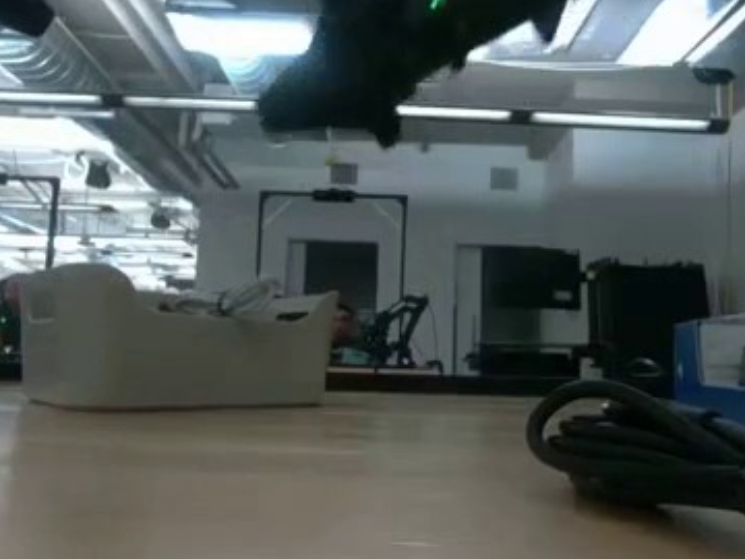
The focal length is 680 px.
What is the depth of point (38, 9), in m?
0.222
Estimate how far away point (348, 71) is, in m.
0.427
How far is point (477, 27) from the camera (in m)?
0.454
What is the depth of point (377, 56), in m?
0.427
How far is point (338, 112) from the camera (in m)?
0.476
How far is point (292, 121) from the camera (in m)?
0.470
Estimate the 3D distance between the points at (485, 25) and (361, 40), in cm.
9.4
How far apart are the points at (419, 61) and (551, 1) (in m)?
0.099
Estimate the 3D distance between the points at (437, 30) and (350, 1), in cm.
7.5
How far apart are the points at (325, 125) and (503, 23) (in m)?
0.140
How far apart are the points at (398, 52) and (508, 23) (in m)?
0.085
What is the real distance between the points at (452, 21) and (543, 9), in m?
0.067
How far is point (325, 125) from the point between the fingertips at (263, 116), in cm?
4.4
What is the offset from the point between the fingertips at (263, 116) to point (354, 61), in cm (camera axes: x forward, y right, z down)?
-3.9, 6.4, -2.5
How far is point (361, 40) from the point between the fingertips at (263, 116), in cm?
8.7
